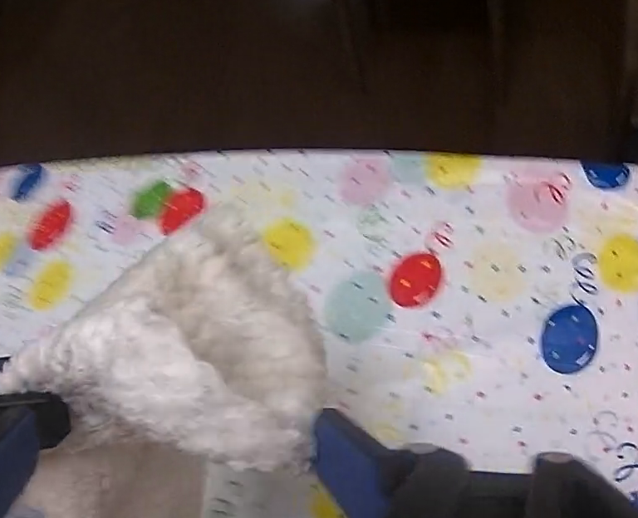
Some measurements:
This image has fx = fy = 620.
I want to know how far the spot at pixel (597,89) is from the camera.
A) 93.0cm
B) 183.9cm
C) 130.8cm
C)
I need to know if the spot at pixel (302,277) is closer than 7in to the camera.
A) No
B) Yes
A)
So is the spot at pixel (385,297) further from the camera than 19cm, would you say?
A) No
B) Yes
B)
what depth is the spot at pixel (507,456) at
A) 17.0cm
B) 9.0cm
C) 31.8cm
C)
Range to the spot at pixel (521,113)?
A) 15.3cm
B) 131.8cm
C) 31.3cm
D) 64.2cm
B)
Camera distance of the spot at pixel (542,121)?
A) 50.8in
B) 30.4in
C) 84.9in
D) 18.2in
A)
